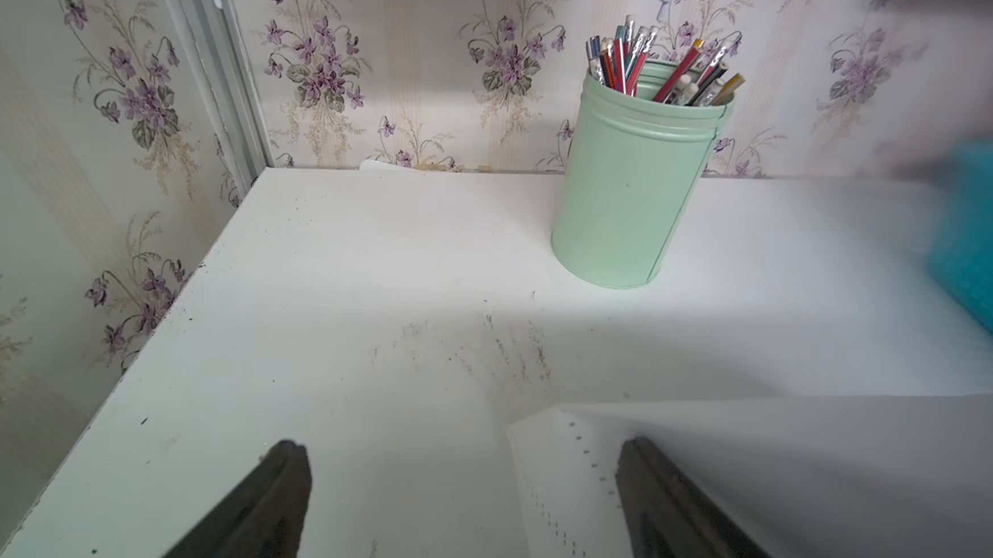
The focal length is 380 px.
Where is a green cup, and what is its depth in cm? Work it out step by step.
Position in the image: (642, 143)
Edges: (571, 145), (688, 199)
Size in the image = √((688 - 571)² + (199 - 145)²) = 129 px
True size ≈ 9.5 cm
Depth = focal length · true size / size in the image = 380 · 9.5 / 129 = 28.0 cm
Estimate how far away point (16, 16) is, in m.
0.245
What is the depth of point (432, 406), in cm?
25.7
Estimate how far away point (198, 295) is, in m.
0.319
